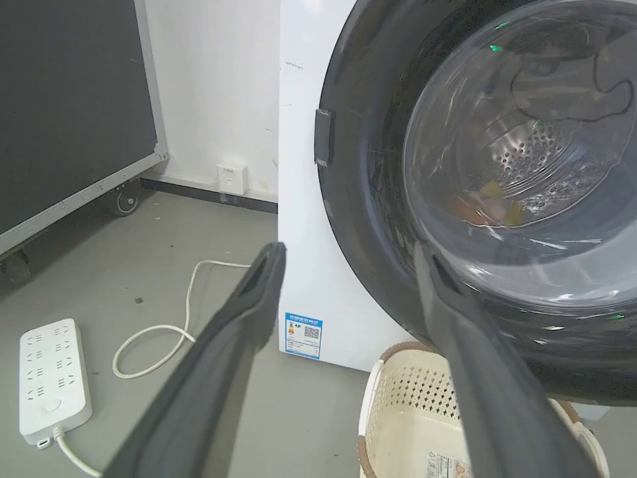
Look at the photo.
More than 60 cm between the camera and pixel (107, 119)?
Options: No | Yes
Yes
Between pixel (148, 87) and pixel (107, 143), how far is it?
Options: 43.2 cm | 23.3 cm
23.3 cm
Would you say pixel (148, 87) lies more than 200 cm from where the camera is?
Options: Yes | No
No
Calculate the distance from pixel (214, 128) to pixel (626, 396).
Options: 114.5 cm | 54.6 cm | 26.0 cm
114.5 cm
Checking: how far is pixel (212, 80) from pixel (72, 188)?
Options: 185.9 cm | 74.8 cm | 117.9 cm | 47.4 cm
47.4 cm
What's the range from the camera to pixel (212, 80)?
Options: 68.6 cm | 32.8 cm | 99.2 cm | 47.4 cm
99.2 cm
